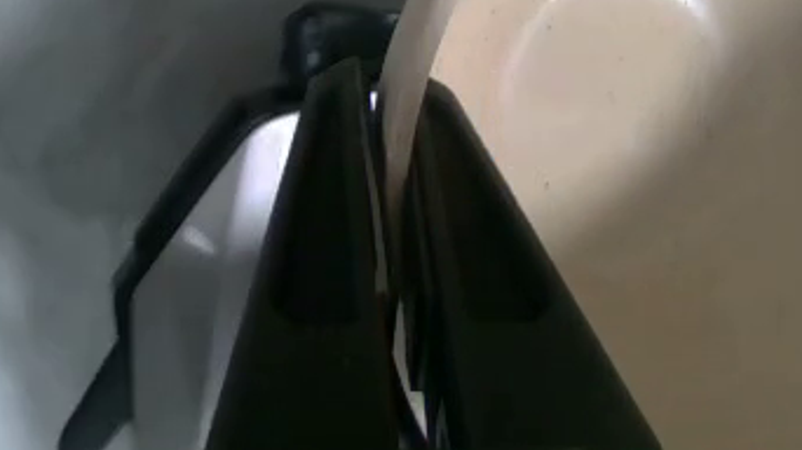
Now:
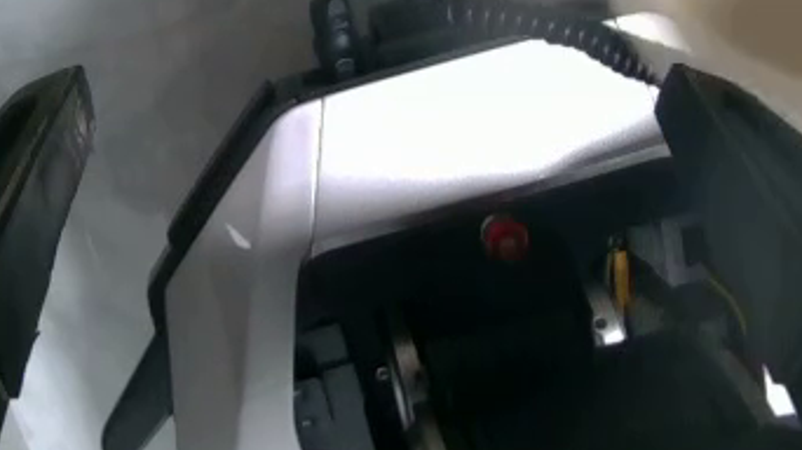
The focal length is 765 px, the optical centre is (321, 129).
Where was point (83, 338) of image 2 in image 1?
[24, 346]
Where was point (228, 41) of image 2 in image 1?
[186, 52]
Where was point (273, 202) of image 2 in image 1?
[243, 211]
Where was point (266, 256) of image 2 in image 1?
[231, 264]
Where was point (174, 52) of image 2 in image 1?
[131, 61]
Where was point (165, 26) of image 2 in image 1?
[123, 36]
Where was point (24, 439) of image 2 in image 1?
out of view
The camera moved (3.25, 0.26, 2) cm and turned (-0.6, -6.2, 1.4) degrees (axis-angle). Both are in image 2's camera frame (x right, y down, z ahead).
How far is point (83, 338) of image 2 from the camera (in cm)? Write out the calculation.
Match in image 1: (24, 346)
Lens distortion: small
With the camera's turn undone = (24, 346) rotated by (0.6, 6.2, -1.4) degrees = (121, 336)
Parallax in x = 121 - 83 = 38 px
Pixels from centre = 121 - 321 = -200 px
Depth = (focal length · move right - pixels from centre · move ahead) / parallax = (765 · 3.25 - (-200) · 2) / 38 = (2486.25 - (-400)) / 38 = 2886.25 / 38 = 76.0 cm
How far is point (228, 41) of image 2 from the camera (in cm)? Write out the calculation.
Match in image 1: (186, 52)
Lens distortion: small
With the camera's turn undone = (186, 52) rotated by (0.6, 6.2, -1.4) degrees = (268, 47)
Parallax in x = 268 - 228 = 40 px
Pixels from centre = 268 - 321 = -53 px
Depth = (focal length · move right - pixels from centre · move ahead) / parallax = (765 · 3.25 - (-53) · 2) / 40 = (2486.25 - (-106)) / 40 = 2592.25 / 40 = 64.8 cm
